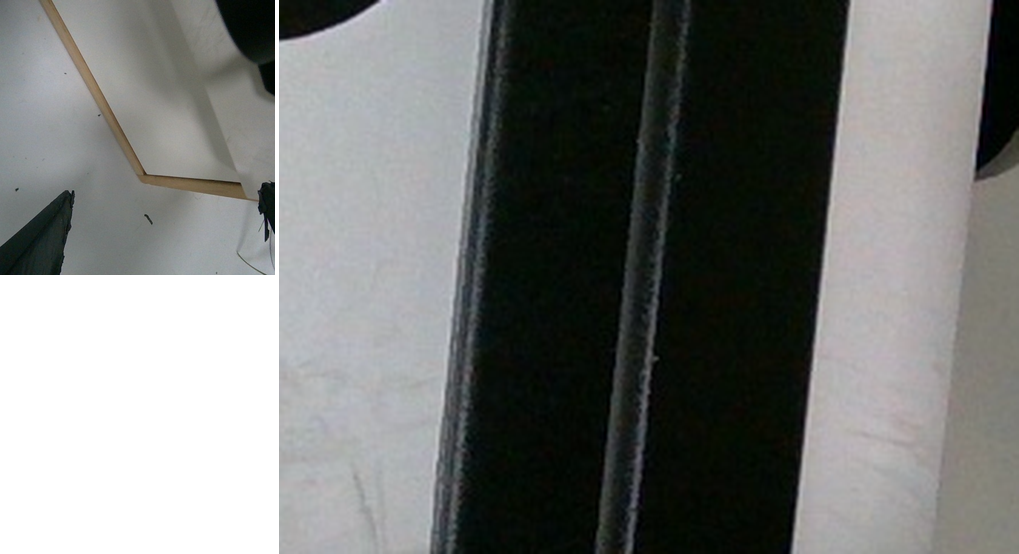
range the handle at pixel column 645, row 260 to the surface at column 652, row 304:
0.4 centimetres
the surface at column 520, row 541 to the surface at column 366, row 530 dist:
1.9 centimetres
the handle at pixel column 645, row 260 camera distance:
9.0 centimetres
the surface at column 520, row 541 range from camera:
9.6 centimetres
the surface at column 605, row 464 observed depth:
9.2 centimetres
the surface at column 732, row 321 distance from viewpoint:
9.1 centimetres
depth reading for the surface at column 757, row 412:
9.2 centimetres
